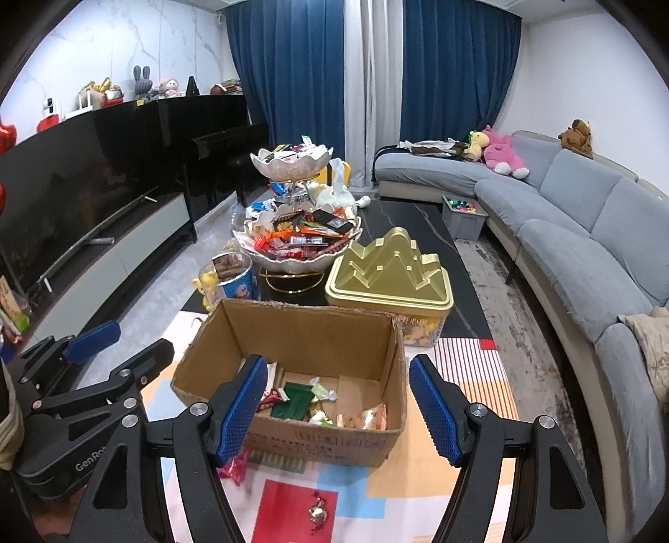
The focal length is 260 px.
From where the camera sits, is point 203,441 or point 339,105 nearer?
point 203,441

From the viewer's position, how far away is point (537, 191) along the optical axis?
4.751ft

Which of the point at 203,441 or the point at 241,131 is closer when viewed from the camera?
the point at 203,441

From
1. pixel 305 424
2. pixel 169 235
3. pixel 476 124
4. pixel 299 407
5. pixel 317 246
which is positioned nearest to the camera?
pixel 305 424

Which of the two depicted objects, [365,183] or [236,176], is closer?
[236,176]

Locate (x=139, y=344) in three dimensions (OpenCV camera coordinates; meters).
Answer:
(-0.929, 0.265, 0.920)

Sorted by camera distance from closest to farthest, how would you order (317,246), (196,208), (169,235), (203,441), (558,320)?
(203,441) → (317,246) → (558,320) → (169,235) → (196,208)

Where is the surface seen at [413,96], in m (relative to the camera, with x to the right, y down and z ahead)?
(0.723, -1.840, 1.898)

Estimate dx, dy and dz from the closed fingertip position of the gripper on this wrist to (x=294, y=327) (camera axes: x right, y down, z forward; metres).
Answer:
(-0.058, 0.015, 0.199)

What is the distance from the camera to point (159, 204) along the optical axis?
4.160 ft

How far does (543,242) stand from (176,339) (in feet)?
4.17

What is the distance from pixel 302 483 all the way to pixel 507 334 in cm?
102.9

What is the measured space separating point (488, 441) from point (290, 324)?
0.29 m

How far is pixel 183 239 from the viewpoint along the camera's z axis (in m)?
1.64

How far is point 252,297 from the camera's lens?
0.42m

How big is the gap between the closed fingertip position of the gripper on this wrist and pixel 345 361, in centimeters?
24.0

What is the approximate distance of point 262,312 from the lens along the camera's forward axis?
0.32m

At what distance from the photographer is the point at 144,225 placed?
1.11 metres

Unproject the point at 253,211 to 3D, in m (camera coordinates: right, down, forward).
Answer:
(-0.265, -0.239, 0.751)

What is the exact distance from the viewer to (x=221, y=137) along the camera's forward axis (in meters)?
1.49

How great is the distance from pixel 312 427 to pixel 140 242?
4.778 feet

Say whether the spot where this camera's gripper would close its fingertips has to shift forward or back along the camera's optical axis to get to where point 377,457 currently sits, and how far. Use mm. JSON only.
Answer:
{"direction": "forward", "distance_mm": 104}

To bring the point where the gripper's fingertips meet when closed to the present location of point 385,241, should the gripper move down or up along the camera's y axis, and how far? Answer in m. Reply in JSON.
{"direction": "up", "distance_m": 0.107}

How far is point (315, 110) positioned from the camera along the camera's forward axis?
2.05 meters

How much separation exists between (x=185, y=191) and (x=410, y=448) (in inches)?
71.54

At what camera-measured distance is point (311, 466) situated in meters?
0.28

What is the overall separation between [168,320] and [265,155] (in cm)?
92.8
